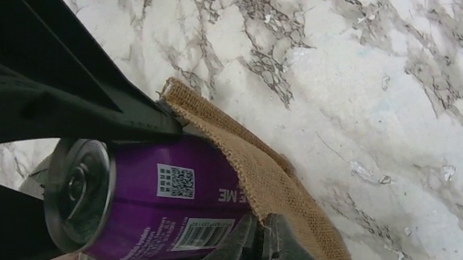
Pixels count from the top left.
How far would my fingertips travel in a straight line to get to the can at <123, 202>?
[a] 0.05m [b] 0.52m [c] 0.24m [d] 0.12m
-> a
